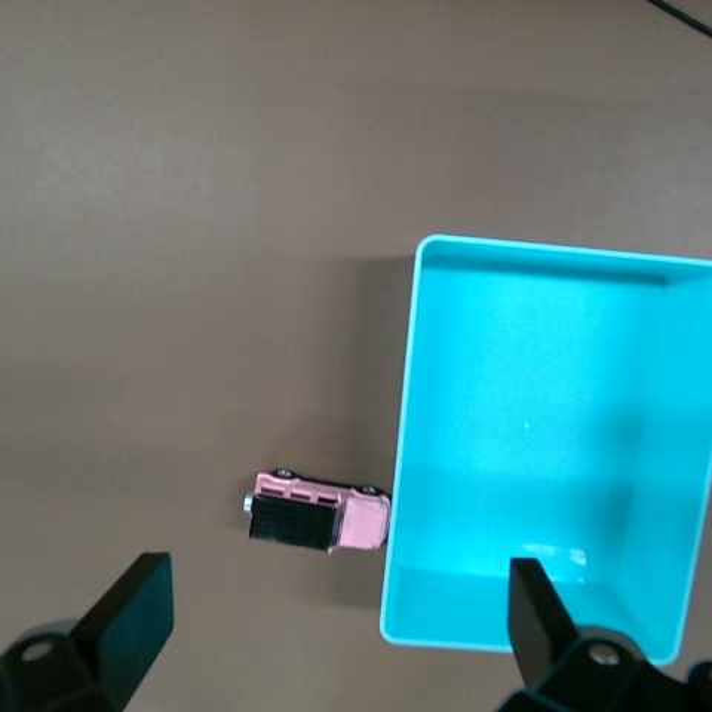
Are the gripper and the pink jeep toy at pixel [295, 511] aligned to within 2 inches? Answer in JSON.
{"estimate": false}
